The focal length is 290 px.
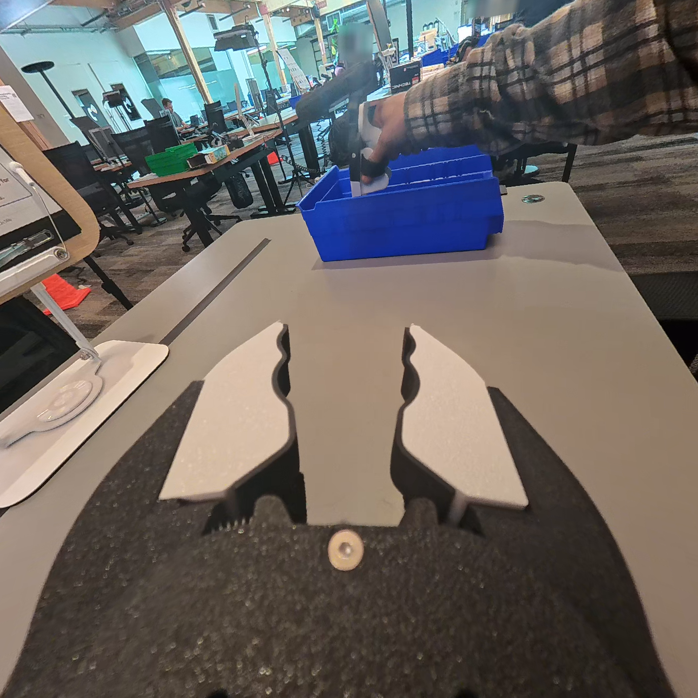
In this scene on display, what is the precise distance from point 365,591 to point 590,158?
11.637 feet

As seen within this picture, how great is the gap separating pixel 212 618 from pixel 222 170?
8.758 feet

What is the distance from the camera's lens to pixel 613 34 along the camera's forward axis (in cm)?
26.0

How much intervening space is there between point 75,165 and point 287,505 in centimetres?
452.8

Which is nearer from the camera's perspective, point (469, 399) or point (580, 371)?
point (469, 399)

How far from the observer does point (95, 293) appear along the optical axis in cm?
270.4

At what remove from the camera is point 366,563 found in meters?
0.05

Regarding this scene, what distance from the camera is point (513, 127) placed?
13.59 inches

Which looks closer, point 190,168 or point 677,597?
point 677,597

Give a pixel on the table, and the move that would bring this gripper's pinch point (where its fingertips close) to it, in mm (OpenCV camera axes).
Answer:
(472, 302), offset (151, -47, 213)

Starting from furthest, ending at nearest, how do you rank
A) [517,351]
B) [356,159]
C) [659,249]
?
1. [659,249]
2. [356,159]
3. [517,351]

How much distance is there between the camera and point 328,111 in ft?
1.40

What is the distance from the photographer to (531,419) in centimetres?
23.7

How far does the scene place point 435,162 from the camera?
53.7 centimetres

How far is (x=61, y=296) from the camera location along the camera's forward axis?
8.354ft

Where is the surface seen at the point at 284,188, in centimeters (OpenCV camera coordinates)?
(-86.3, -215.3, 393.7)

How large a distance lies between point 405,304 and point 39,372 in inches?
48.09

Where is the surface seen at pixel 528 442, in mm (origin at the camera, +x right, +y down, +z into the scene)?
(45, 24, 74)
